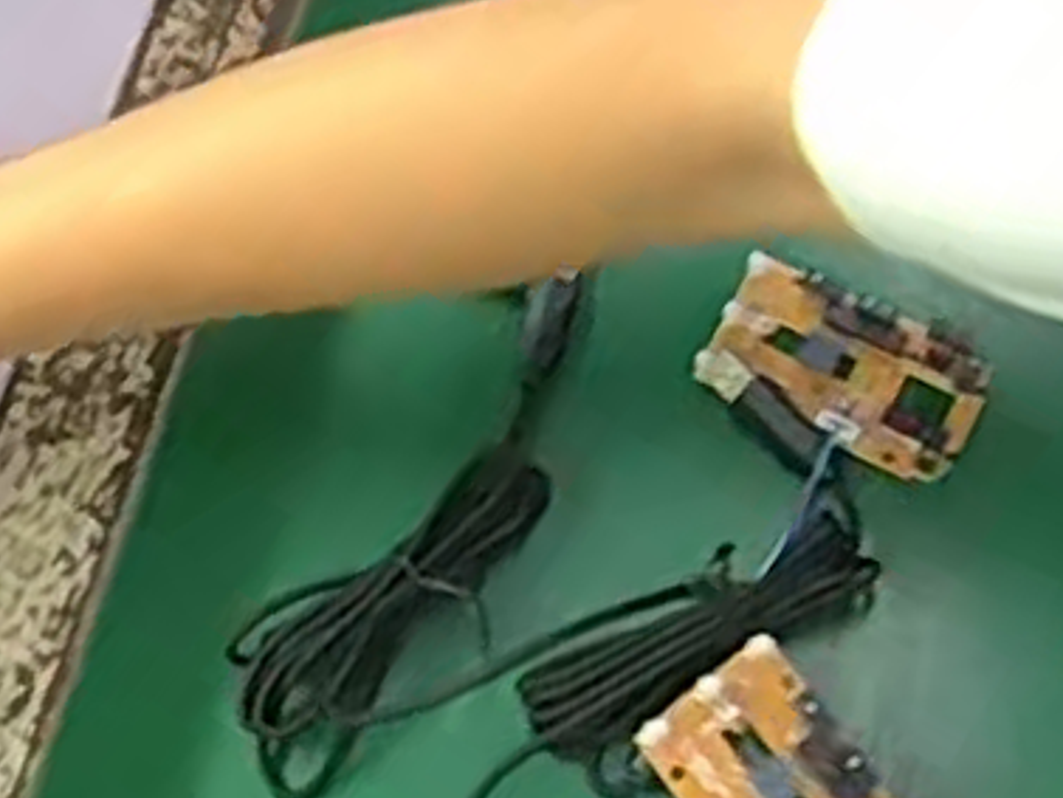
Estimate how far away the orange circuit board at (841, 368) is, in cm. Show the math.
Endpoints: (715, 326), (972, 437)
Physical size ≈ 8.1 cm
Apparent size = √((972 - 715)² + (437 - 326)²) = 280 px
Focal length ≈ 1580 px
Depth = focal length × physical size / apparent size = 1580 × 8.1 / 280 = 45.7 cm
